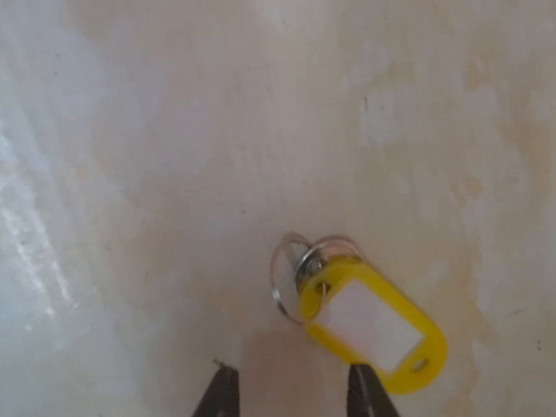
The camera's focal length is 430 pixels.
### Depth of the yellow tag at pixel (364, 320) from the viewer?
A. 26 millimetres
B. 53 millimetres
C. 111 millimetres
C.

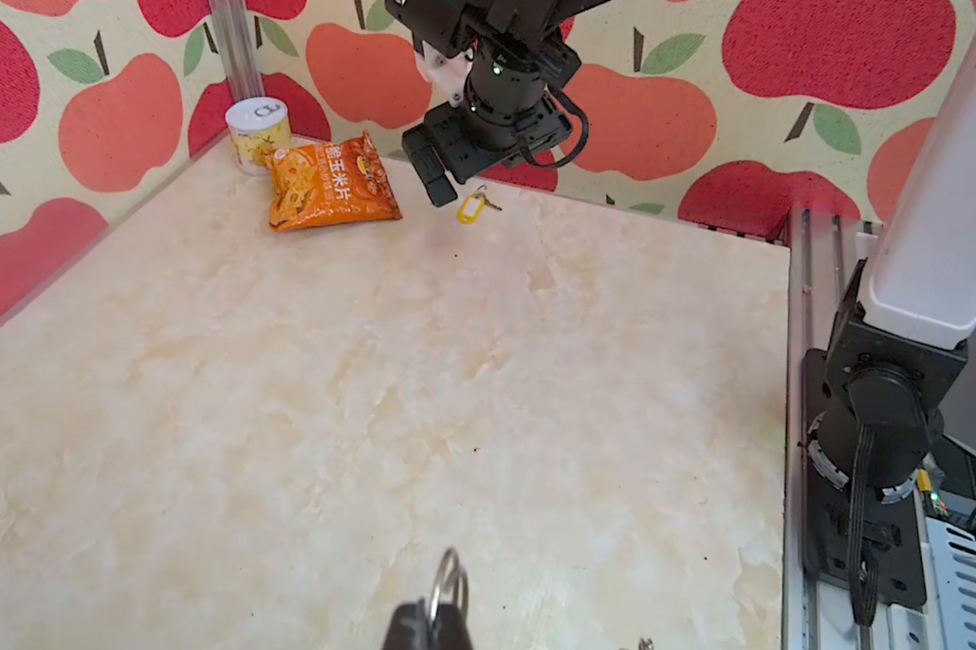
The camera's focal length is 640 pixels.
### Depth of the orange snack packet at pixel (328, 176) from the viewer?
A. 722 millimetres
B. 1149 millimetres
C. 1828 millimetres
A.

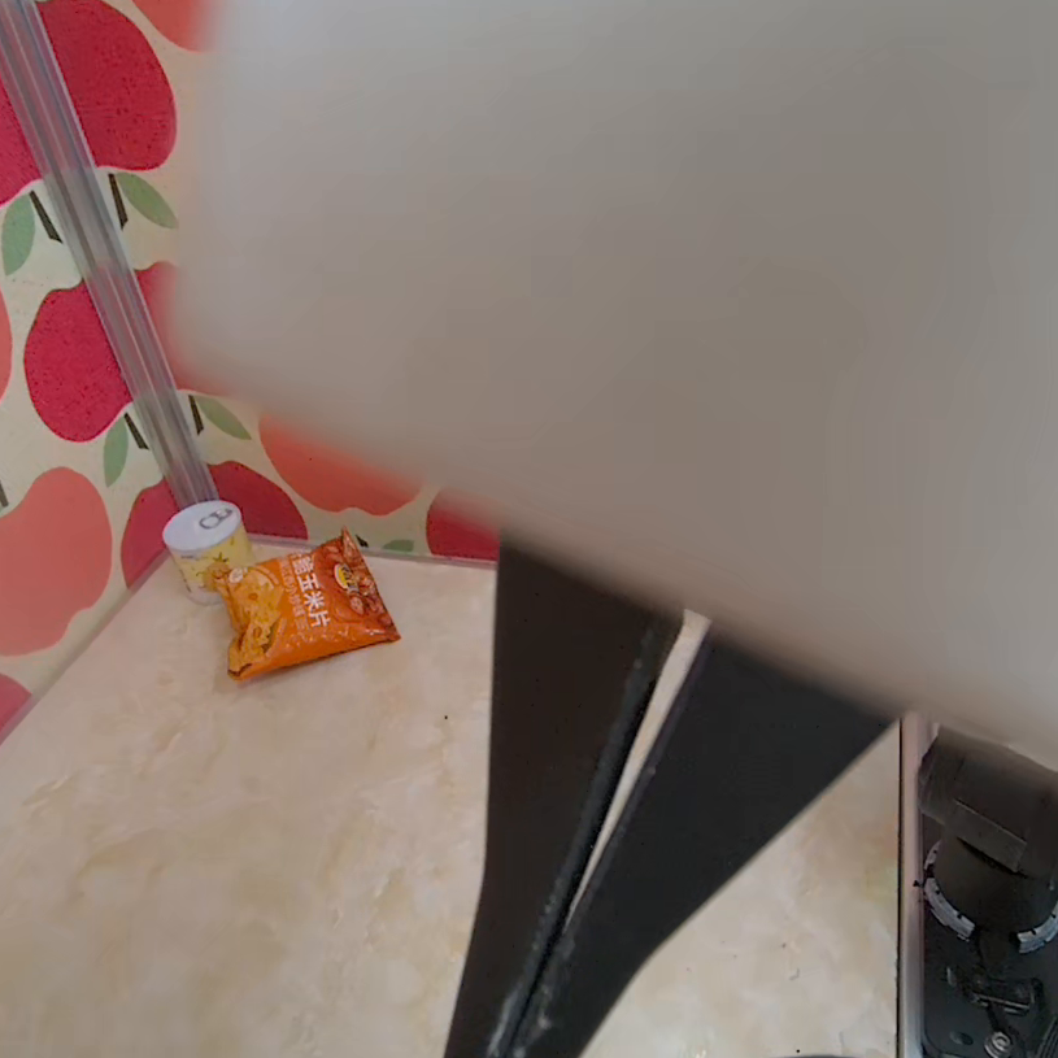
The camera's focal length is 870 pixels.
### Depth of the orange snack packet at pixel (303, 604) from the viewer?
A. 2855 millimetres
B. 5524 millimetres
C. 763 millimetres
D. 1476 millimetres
C.

